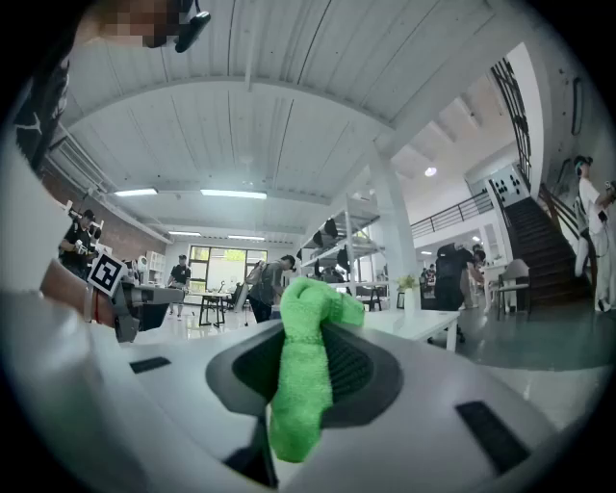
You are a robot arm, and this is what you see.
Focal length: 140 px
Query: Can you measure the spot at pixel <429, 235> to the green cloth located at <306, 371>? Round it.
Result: Looks like 7.6 metres.
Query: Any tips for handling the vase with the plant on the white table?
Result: Grip it gently around the body and keep it upright so the plant doesn't tip out or get crushed.
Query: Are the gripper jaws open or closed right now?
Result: They look closed on the item between them.
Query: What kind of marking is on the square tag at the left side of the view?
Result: It has a black-and-white blocky pattern, like a fiducial marker.
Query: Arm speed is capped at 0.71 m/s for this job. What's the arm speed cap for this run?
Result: The arm speed cap is 0.71 m/s.
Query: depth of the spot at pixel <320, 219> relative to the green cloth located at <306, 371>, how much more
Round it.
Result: Roughly 3.6 metres.
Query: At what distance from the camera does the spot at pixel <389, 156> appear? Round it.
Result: Maybe 1.6 metres.
